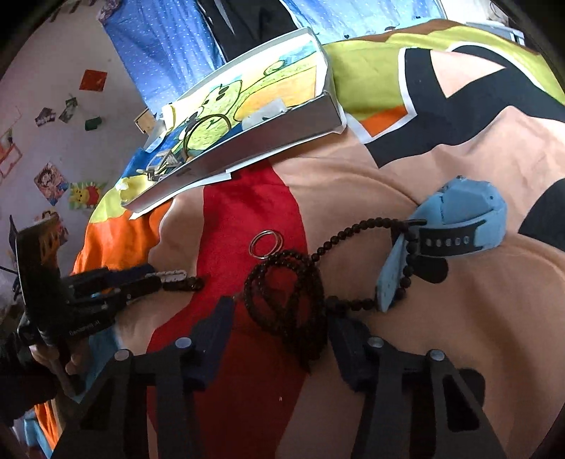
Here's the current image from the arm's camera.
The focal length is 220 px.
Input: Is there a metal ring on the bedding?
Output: Yes, a small metal ring lies on the bedding.
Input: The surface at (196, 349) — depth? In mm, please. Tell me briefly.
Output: I'd say 74 millimeters.
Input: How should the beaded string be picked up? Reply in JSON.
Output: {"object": "beaded string", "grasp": "pinch the bunched part gently from above", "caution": "lift slowly so it does not snag or pull other items along"}
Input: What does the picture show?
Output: Black gripper jaws reach toward a dark beaded string on colourful cartoon-patterned bedding, with a light blue strap-like item, a metal ring and a shallow box nearby, and another gripper at the left.
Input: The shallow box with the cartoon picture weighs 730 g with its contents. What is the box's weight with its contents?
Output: 730 g
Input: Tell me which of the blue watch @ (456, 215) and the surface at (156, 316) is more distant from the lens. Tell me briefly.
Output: The surface at (156, 316), I'd say.
